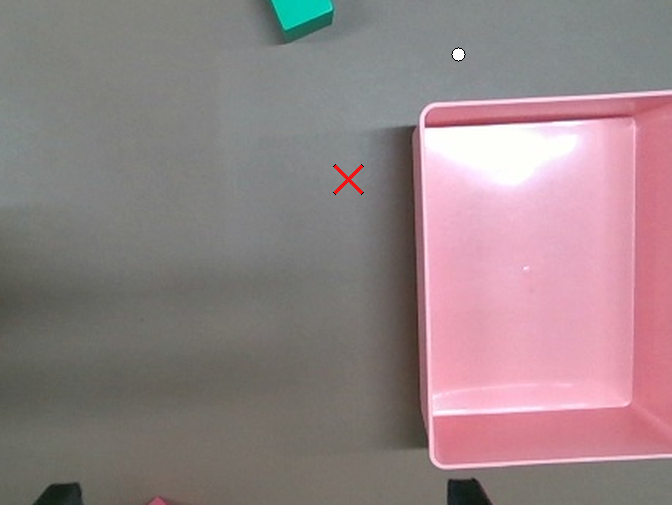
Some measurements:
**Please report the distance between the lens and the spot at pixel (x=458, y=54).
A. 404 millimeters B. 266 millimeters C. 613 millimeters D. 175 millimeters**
C

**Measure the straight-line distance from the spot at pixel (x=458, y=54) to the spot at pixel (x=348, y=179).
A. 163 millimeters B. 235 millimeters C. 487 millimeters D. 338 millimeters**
A

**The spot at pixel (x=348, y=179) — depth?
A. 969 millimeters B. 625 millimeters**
B

